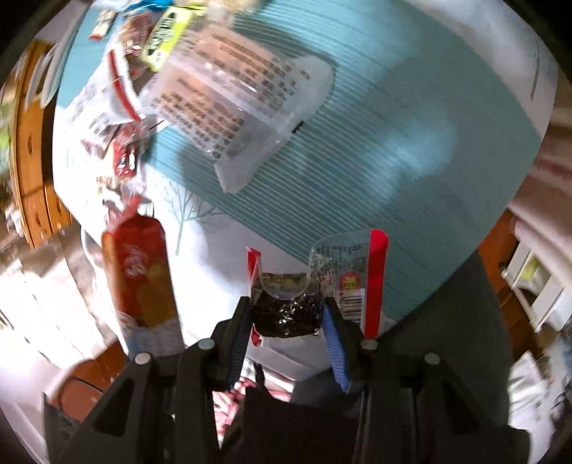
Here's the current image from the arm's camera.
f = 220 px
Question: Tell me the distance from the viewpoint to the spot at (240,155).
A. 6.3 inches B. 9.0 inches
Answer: A.

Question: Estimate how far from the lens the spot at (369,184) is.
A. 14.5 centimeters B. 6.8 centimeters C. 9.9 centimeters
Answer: A.

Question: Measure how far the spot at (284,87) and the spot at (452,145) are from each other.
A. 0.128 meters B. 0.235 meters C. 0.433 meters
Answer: A.

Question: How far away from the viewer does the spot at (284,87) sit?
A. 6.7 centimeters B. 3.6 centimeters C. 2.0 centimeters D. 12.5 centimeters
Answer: D.

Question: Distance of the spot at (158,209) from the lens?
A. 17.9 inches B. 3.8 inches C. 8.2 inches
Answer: C.

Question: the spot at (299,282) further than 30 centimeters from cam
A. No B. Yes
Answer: A.

